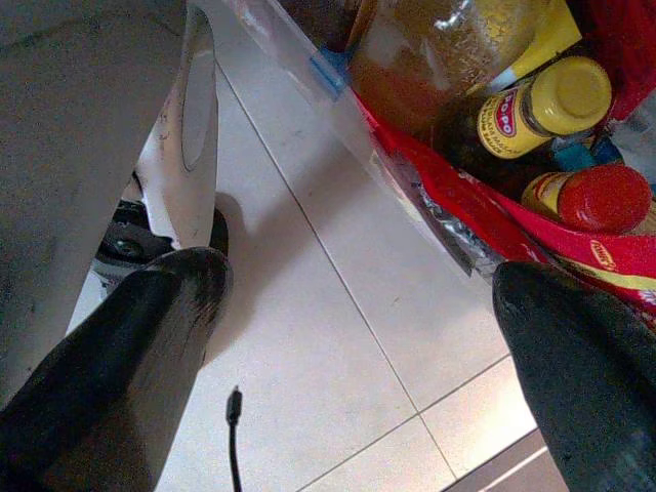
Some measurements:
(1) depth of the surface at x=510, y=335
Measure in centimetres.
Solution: 9.2
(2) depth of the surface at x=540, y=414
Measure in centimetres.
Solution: 8.0
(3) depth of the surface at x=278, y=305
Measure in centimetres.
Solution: 59.8
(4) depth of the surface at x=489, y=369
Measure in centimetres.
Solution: 61.8
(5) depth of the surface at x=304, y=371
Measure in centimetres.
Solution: 60.1
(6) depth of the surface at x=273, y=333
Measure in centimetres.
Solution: 59.8
